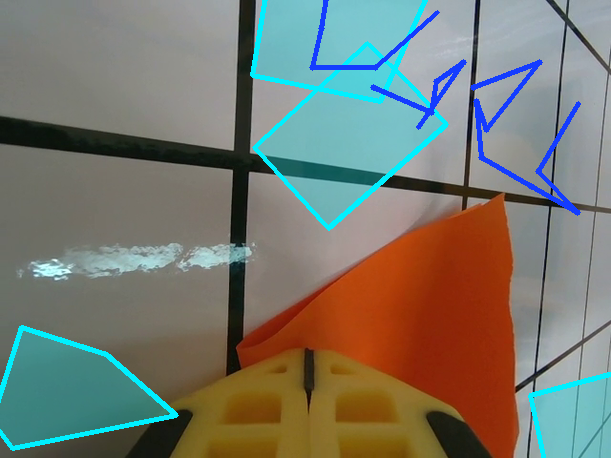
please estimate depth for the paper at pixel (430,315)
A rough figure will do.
about 0.13 m
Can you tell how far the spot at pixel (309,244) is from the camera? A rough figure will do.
about 0.10 m
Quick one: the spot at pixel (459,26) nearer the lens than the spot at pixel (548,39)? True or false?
true
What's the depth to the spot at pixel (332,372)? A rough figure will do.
about 0.08 m
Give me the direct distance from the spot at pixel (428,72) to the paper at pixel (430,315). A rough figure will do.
about 0.08 m
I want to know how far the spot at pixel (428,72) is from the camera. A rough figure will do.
about 0.12 m
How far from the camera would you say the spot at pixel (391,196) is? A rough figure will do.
about 0.12 m
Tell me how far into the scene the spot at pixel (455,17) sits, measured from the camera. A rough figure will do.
about 0.13 m
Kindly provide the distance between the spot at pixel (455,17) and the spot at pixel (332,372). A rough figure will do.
about 0.13 m
